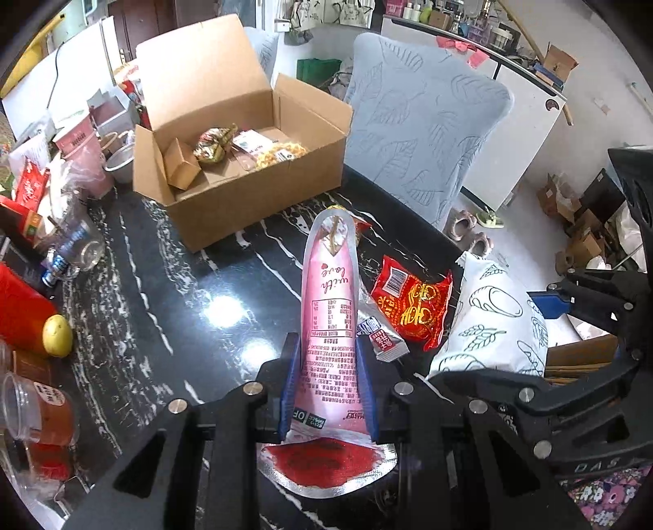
Question: Measure the straight-line distance from the surface at (266, 331) to the surface at (190, 81).
Answer: 17.3 inches

Question: Measure the straight-line distance from the surface at (220, 114) to the surface at (309, 382).
Answer: 17.7 inches

Question: Measure the straight-line distance from the surface at (300, 420) to the surface at (465, 189).
Answer: 68.7 inches

Question: farther from camera: the surface at (266, 331) than the surface at (220, 114)? Answer yes or no.
Answer: No

Question: Check if the surface at (309, 382) is closer to camera than the surface at (397, 274). Answer yes or no.
Answer: Yes

Question: If I'm looking through this camera, how far away is the surface at (190, 81)?
Answer: 11.5 inches

